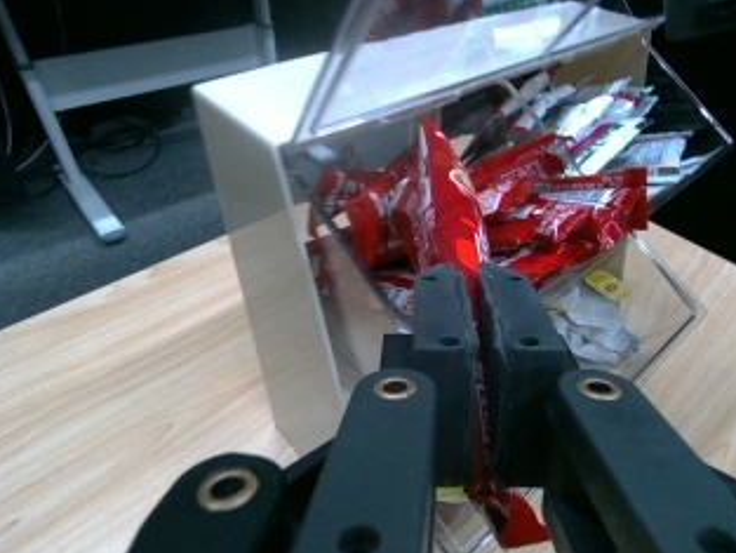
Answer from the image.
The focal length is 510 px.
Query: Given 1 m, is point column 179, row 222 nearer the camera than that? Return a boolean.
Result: False
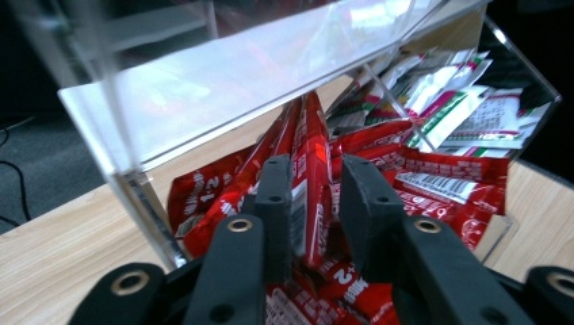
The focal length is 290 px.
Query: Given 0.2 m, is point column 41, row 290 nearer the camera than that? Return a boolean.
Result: False
